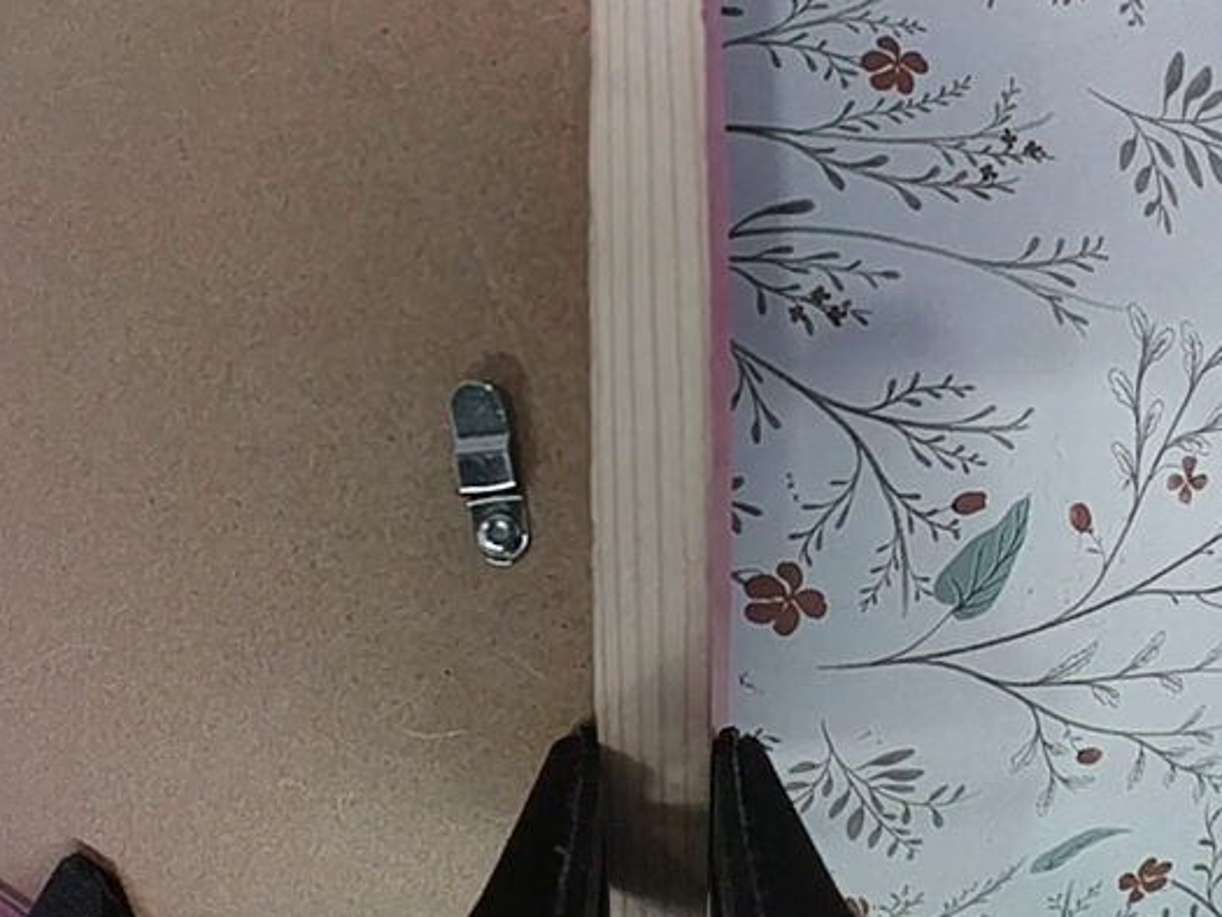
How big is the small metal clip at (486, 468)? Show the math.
Physical size ≈ 3.4 cm
Edges: (471, 383), (504, 564)
Size in pixels = √((504 − 471)² + (564 − 383)²) = 184 px
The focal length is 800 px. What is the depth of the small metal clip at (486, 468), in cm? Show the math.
Distance from the camera = focal length × physical size ÷ size in pixels = 800 × 3.4 ÷ 184 = 14.8 cm
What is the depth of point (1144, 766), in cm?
17.5
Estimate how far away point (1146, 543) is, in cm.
17.1
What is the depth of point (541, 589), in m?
0.140
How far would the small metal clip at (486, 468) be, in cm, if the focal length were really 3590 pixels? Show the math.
Distance from the camera = focal length × physical size ÷ size in pixels = 3590 × 3.4 ÷ 184 = 66.3 cm
